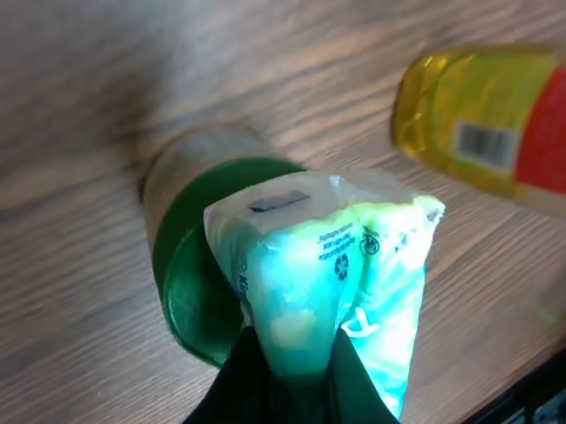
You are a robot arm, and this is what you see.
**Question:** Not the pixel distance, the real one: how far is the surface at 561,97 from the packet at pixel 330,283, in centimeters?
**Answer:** 12 cm

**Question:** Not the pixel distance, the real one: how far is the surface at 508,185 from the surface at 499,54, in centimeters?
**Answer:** 6 cm

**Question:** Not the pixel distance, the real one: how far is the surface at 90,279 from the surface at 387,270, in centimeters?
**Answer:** 15 cm

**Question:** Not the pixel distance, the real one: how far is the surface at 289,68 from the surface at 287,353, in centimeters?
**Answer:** 14 cm

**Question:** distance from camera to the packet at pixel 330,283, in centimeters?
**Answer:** 7 cm

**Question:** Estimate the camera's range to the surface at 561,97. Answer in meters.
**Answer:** 0.13 m

